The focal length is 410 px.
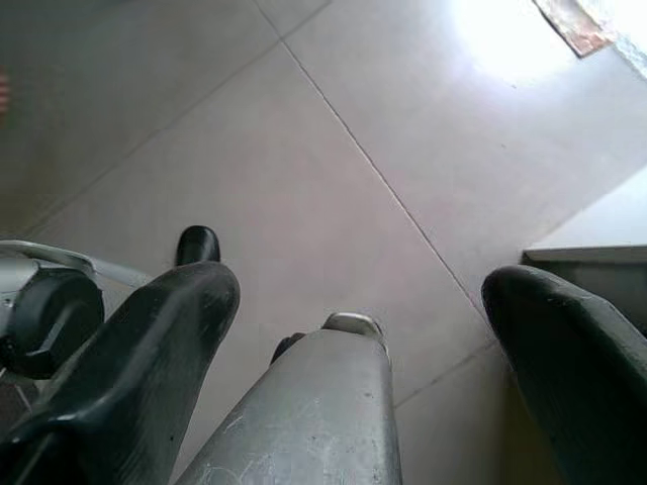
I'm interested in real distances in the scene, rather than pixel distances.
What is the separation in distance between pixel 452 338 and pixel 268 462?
1.944 feet

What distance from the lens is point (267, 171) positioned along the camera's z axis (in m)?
0.669

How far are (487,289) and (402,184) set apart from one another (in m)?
0.567

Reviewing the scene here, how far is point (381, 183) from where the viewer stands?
658 mm

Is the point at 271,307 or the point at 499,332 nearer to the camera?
the point at 499,332

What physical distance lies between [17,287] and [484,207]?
598mm

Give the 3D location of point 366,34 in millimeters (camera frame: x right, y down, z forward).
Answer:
(68, -324, 653)

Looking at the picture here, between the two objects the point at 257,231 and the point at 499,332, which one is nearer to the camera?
the point at 499,332

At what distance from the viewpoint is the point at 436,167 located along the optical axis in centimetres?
65.1

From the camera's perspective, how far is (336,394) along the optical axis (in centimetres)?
15.2

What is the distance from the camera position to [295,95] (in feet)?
2.180

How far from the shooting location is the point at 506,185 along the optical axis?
25.34 inches

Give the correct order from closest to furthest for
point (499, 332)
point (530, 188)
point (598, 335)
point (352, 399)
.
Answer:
point (598, 335), point (499, 332), point (352, 399), point (530, 188)

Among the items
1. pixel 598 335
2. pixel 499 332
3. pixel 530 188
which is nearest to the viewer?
pixel 598 335

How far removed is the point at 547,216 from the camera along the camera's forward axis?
2.101ft

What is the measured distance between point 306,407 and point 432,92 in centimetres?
61.1

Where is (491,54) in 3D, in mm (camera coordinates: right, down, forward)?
(264, -288, 641)

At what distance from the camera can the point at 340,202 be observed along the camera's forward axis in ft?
2.175

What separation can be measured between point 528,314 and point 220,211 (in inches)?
24.81

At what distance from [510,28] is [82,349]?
2.455 ft

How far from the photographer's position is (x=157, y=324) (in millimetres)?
66

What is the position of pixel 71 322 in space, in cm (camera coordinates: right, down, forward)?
(-19.4, 6.6, 31.3)
